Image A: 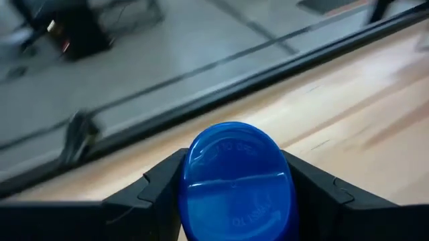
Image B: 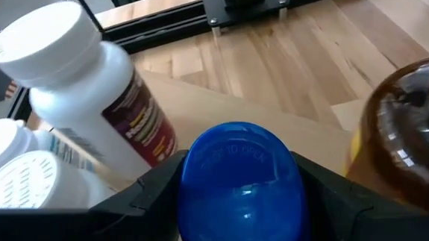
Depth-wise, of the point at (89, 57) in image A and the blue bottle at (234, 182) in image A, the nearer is the blue bottle at (234, 182) in image A.
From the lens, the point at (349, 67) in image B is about 29 cm away.
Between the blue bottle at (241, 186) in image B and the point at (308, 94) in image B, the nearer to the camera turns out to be the blue bottle at (241, 186) in image B.
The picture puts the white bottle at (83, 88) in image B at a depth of 14 cm.
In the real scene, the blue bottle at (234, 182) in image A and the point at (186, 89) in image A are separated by 165 cm, point to point.
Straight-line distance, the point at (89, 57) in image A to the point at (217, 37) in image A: 138 cm.
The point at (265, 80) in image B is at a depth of 31 cm.
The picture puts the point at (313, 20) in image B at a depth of 35 cm.
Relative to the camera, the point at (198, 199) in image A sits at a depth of 8 cm.
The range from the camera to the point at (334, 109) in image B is 26 cm.
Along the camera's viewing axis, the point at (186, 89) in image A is 169 cm out.
